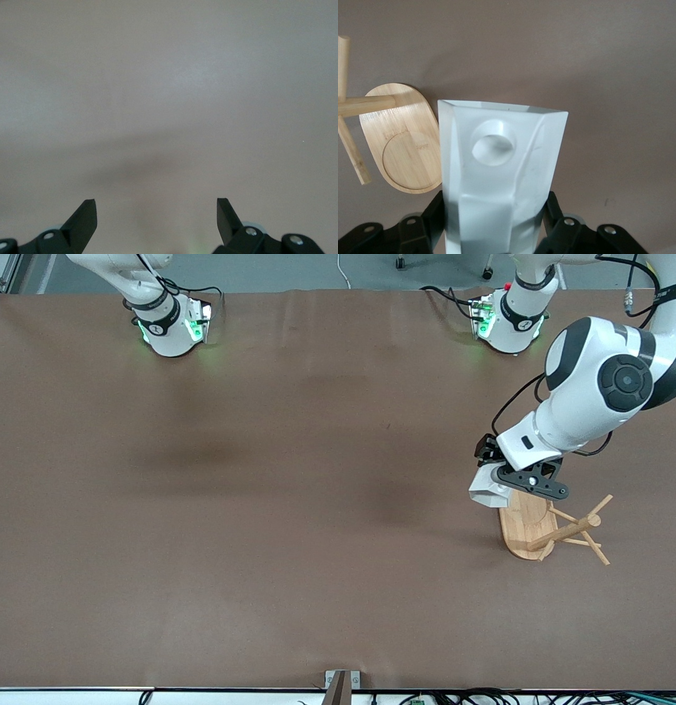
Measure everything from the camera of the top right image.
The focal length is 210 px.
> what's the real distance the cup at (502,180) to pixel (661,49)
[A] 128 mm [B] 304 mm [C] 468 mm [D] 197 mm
[C]
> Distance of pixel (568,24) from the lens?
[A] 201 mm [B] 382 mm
[B]
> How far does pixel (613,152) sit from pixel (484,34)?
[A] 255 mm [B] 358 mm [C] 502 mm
[B]
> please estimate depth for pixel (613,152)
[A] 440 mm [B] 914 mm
[A]
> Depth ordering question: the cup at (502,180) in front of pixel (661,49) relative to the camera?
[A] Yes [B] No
[A]
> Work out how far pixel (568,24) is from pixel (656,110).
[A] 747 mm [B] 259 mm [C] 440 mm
[B]
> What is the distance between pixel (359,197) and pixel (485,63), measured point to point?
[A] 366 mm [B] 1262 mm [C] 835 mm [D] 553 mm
[A]
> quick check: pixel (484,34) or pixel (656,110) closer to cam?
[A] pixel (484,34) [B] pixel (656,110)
[A]
